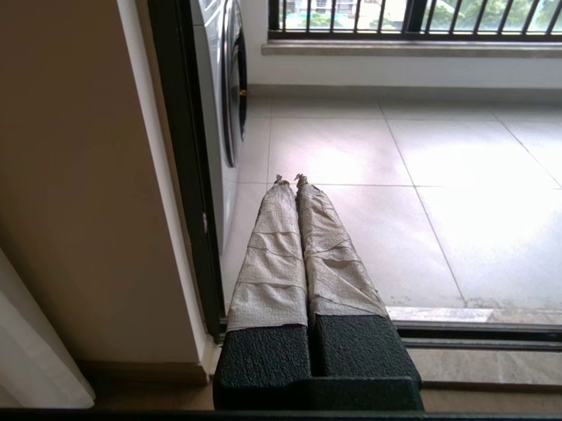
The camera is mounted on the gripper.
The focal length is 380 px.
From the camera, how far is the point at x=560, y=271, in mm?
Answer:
1235 mm
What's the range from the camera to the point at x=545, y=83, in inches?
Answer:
83.3 in
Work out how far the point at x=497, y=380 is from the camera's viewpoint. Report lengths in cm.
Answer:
93.9 cm
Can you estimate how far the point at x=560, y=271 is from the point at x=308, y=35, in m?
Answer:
1.496 m
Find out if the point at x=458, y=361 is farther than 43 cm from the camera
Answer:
yep
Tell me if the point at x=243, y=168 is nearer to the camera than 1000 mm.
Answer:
nope
